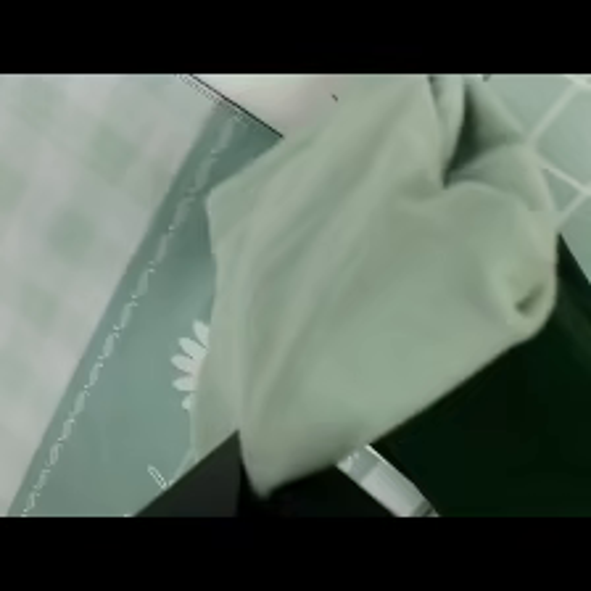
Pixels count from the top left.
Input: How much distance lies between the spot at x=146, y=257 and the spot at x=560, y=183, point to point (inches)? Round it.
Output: 13 inches
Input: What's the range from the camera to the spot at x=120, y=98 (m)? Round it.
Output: 0.50 metres
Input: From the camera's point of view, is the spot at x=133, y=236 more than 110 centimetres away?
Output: no
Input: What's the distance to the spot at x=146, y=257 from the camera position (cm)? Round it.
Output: 52 centimetres
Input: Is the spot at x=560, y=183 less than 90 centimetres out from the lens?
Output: yes
